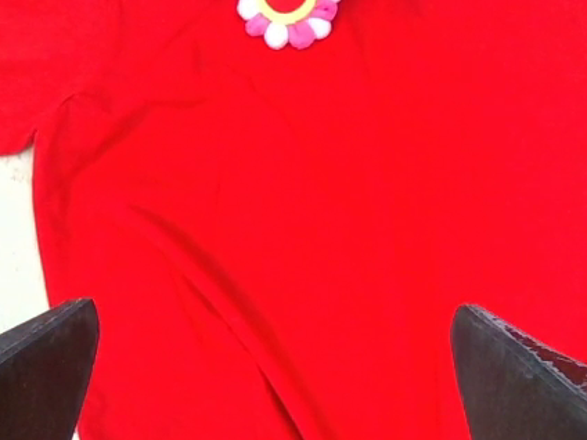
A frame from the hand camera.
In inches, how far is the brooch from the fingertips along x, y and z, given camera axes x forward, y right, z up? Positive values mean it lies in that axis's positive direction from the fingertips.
9.2, -0.1, 6.4
